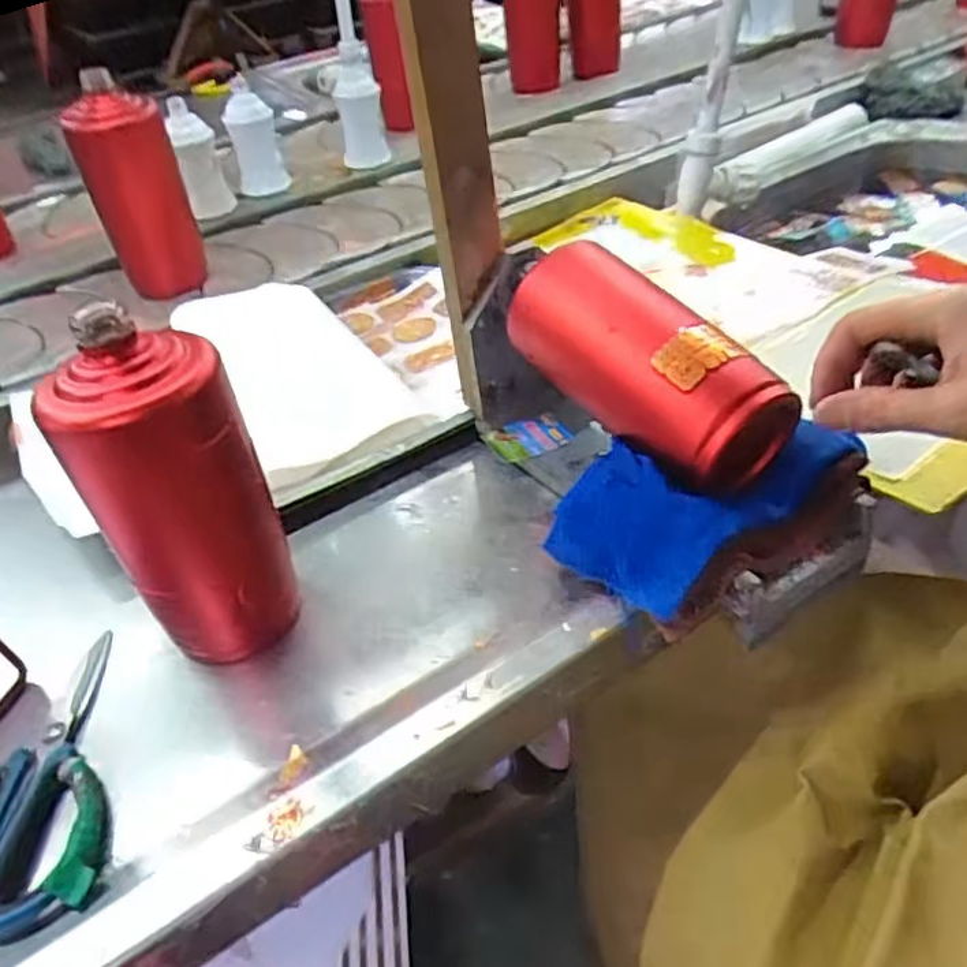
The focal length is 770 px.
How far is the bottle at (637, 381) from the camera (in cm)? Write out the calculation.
Edge pixels: (520, 280), (773, 460)
True size ≈ 17.9 cm
Size in pixels = √((773 - 520)² + (460 - 280)²) = 310 px
Depth = focal length · true size / size in pixels = 770 · 17.9 / 310 = 44.5 cm
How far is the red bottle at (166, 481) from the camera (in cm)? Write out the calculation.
Edge pixels: (80, 311), (279, 641)
True size ≈ 19.8 cm
Size in pixels = √((279 - 80)² + (641 - 311)²) = 385 px
Depth = focal length · true size / size in pixels = 770 · 19.8 / 385 = 39.6 cm
